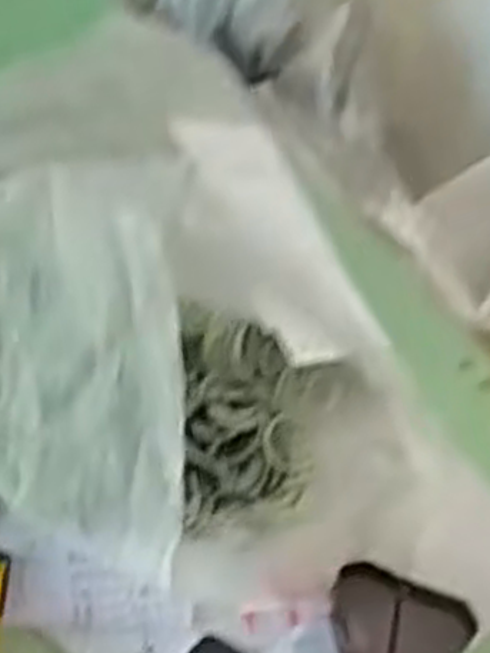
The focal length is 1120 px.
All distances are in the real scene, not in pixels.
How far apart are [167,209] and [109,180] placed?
44mm

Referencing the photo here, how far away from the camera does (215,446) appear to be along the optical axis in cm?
73.1

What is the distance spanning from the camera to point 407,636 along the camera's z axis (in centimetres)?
67.4

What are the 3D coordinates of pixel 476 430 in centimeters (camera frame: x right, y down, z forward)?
(15.7, 7.1, 76.4)

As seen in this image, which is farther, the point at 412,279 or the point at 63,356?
the point at 412,279

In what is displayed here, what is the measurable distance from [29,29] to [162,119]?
0.17 metres

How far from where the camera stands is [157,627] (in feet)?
2.24

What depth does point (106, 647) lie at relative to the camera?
2.214 ft

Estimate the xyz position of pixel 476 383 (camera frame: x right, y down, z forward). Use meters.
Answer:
(0.160, 0.040, 0.783)

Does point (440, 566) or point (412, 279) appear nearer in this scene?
point (440, 566)

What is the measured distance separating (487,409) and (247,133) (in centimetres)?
28.1

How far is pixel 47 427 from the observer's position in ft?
2.17

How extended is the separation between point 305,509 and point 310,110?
38.5 centimetres

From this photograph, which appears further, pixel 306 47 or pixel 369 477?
pixel 306 47

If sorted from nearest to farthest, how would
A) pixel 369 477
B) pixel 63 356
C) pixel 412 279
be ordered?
pixel 63 356
pixel 369 477
pixel 412 279

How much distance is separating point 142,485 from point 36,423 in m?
0.08

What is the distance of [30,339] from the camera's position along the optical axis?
0.67 meters

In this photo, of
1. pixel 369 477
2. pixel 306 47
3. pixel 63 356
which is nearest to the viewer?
pixel 63 356

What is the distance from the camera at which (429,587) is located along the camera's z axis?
2.269 feet

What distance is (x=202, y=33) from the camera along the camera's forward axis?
37.78 inches

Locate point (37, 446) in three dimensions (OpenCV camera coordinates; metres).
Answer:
(-0.125, 0.072, 0.669)

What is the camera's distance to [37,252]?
65.6cm

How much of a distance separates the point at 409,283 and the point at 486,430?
0.442 feet
